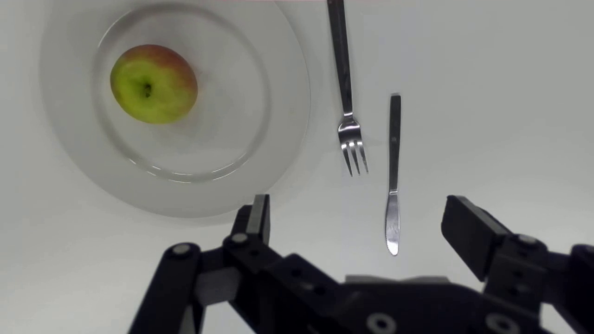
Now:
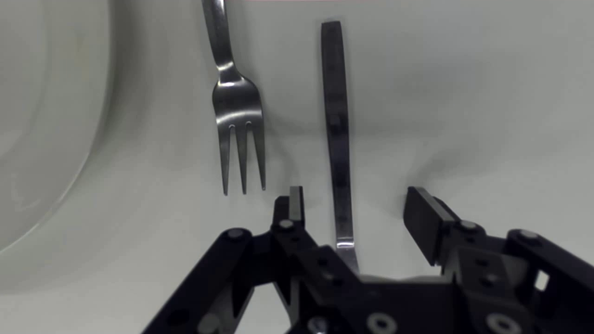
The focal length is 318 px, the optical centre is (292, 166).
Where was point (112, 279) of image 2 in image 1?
[281, 213]
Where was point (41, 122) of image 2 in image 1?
[262, 144]
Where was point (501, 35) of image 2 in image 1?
[469, 100]
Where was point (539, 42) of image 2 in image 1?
[484, 103]
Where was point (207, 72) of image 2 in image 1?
[336, 116]
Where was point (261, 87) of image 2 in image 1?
[361, 123]
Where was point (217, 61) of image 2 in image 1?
[345, 111]
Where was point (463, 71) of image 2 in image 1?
[451, 115]
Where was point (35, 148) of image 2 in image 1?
[259, 156]
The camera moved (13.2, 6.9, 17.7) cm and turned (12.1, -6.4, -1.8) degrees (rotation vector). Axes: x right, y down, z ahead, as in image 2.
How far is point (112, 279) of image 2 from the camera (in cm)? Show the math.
In image 1: (281, 213)
Lens distortion: small
With the camera's turn undone = (281, 213) rotated by (-12.1, 6.4, 1.8) degrees = (314, 285)
Disparity in x = 314 - 112 = 202 px
Pixels from centre = 314 - 292 = 22 px
Depth = (focal length · move right - pixels from centre · move ahead) / disparity = (318 · 13.2 - 22 · 17.7) / 202 = (4197.6 - 389.4) / 202 = 3808.2 / 202 = 18.9 cm
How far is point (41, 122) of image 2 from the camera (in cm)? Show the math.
In image 1: (262, 144)
Lens distortion: small
With the camera's turn undone = (262, 144) rotated by (-12.1, 6.4, 1.8) degrees = (297, 211)
Disparity in x = 297 - 41 = 256 px
Pixels from centre = 297 - 292 = 5 px
Depth = (focal length · move right - pixels from centre · move ahead) / disparity = (318 · 13.2 - 5 · 17.7) / 256 = (4197.6 - 88.5) / 256 = 4109.1 / 256 = 16.1 cm
